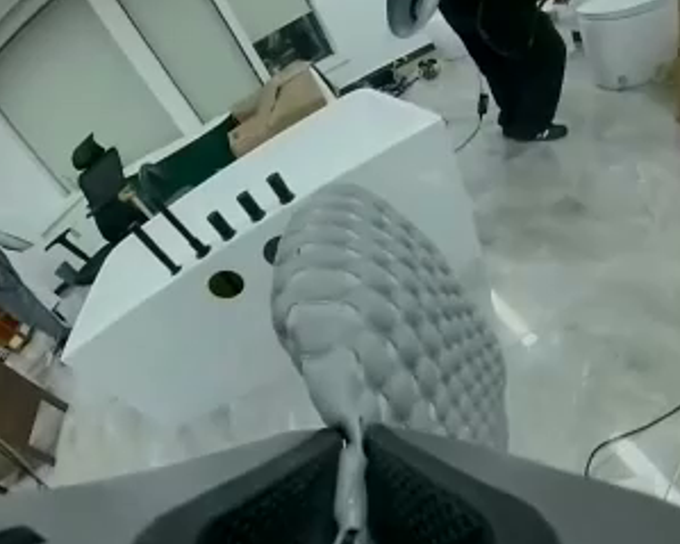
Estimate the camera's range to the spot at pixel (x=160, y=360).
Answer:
about 113.3 centimeters
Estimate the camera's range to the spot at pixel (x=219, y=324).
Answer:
about 110.3 centimeters
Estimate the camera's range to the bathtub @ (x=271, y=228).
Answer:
about 95.3 centimeters
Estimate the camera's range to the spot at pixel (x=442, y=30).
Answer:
about 272.0 centimeters
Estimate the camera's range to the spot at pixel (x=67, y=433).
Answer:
about 174.0 centimeters
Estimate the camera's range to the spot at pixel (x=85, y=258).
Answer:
about 218.9 centimeters
